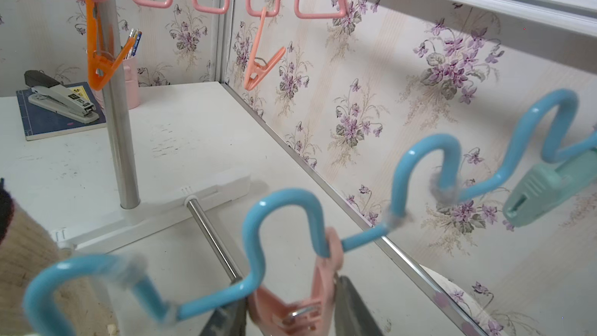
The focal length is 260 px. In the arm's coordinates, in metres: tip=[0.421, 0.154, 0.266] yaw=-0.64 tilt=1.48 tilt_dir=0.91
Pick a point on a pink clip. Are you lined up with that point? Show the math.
Pink clip: at (298, 312)
Where the gripper would land if lowered straight down: (280, 310)
Gap right in the picture: about 0.009 m
Gap up in the picture: about 0.000 m
Picture right, in the arm's axes = (cos(yaw), sin(yaw)) = (cos(-0.64), sin(-0.64)) = (0.802, -0.597)
Picture up, in the arm's axes = (-sin(yaw), cos(yaw)) = (0.597, 0.802)
Move = gap right * picture right + gap up * picture up = 0.009 * (0.802, -0.597) + 0.000 * (0.597, 0.802) = (0.007, -0.005) m
Goal = tip + move = (0.421, 0.154) + (0.007, -0.005) = (0.428, 0.149) m
Length of the move = sqrt(0.007^2 + (-0.005)^2) = 0.009 m
Lined up (within 0.02 m)? 0.009 < 0.02, so yes
